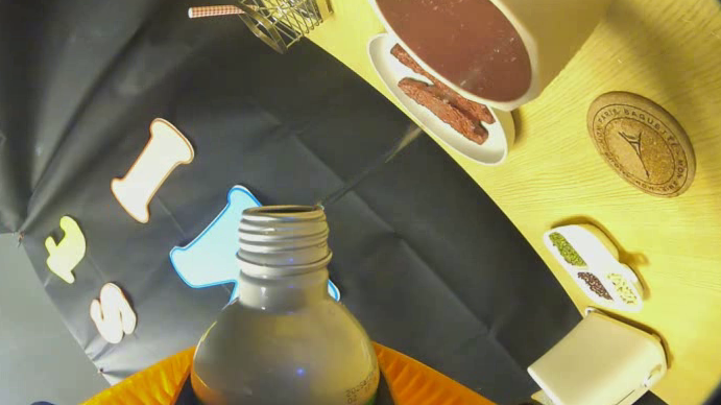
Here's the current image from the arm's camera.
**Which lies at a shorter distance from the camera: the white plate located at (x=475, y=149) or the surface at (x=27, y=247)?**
the white plate located at (x=475, y=149)

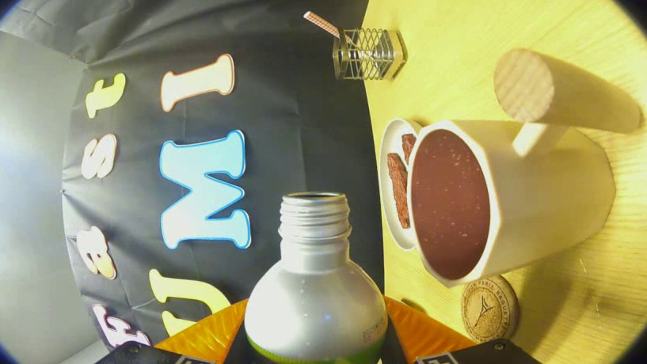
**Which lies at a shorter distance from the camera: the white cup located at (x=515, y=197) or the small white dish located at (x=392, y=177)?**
the white cup

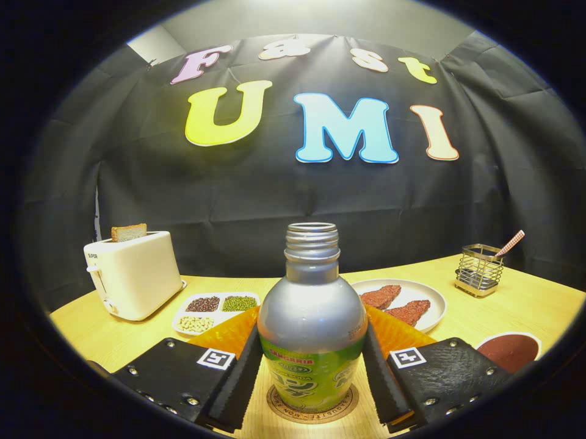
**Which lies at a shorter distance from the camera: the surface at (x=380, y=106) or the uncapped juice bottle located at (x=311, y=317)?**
the uncapped juice bottle located at (x=311, y=317)

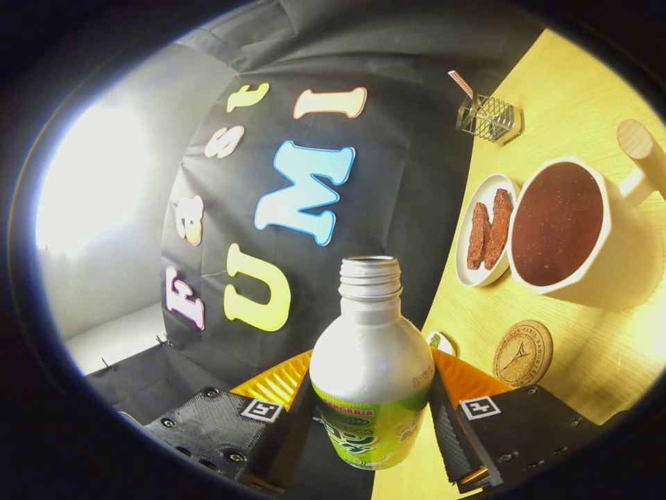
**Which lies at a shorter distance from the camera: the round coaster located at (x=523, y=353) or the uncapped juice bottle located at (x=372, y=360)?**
the uncapped juice bottle

